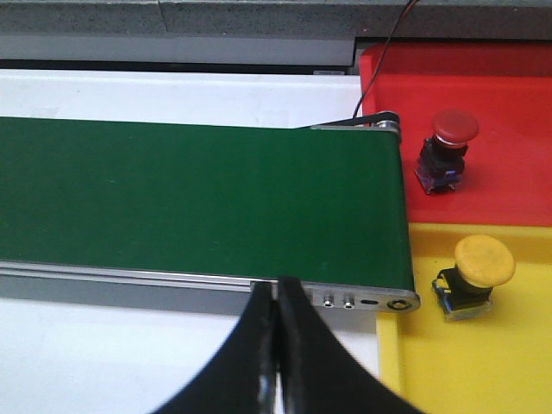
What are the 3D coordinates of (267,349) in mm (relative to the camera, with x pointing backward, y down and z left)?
(-80, 29, 1)

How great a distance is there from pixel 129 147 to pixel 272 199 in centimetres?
13.9

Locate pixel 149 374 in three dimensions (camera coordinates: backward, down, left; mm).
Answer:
(-324, 135, 94)

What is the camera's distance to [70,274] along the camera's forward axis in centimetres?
31.0

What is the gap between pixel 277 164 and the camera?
354 mm

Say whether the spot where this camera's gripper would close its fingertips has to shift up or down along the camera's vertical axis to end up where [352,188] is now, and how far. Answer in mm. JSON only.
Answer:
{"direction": "up", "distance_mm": 39}

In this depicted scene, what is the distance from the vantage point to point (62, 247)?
31.5cm

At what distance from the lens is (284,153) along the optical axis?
36.0 cm

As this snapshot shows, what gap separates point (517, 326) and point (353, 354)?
0.128 metres

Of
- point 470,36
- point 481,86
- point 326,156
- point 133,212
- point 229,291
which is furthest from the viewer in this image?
point 481,86

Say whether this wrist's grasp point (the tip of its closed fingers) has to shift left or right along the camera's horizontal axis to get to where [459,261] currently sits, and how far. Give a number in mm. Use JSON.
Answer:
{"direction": "right", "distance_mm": 121}

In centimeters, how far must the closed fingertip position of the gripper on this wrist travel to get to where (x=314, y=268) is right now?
18.1

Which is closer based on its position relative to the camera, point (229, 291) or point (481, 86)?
point (229, 291)

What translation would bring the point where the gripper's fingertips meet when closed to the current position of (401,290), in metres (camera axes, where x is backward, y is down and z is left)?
(-0.164, 0.030, -0.081)

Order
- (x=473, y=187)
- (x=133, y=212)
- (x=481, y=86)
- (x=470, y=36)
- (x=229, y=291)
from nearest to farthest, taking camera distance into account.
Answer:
(x=229, y=291) → (x=133, y=212) → (x=473, y=187) → (x=470, y=36) → (x=481, y=86)

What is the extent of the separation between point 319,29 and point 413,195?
214mm

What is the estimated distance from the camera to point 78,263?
1.006 ft

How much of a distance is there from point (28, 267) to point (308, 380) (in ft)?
0.996

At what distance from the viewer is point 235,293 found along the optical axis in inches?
12.52

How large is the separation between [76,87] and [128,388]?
0.385 m

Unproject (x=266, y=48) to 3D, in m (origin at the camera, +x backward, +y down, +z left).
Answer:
(-0.520, -0.181, 0.008)

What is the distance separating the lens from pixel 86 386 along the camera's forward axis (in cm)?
32.2

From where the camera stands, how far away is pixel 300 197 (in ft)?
1.089

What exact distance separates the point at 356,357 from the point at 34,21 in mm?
508

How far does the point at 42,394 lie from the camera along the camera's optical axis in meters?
0.319

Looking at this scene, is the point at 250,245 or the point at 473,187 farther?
the point at 473,187
